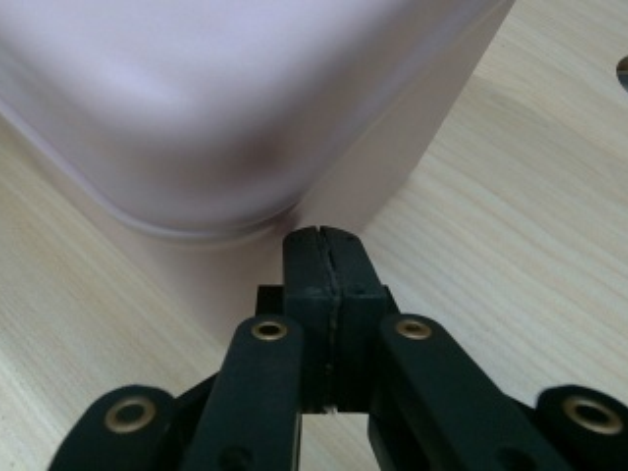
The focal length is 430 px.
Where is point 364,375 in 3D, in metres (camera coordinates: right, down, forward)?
(0.009, 0.026, 0.080)

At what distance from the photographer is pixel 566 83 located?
0.284 metres

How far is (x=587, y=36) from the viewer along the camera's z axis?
1.005ft

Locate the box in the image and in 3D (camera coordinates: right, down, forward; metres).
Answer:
(189, 108), at (-0.019, -0.020, 0.065)

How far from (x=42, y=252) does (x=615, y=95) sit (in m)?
0.348

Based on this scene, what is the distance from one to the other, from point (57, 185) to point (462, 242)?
0.213 meters

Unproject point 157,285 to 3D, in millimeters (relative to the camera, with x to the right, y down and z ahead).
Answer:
(-74, 24, 198)

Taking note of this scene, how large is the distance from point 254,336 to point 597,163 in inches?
10.29

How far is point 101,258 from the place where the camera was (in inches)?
7.90

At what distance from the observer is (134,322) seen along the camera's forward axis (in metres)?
0.189

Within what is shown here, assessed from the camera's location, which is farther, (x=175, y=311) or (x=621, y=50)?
(x=621, y=50)

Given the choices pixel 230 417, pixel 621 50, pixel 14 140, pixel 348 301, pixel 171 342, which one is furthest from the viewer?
pixel 621 50

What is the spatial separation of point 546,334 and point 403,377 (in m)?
0.176

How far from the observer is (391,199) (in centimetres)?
23.2

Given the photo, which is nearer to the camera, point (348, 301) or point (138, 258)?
point (348, 301)

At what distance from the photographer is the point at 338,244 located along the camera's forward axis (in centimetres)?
9.6

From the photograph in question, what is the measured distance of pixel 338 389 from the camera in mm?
80

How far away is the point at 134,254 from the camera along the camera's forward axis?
0.663ft
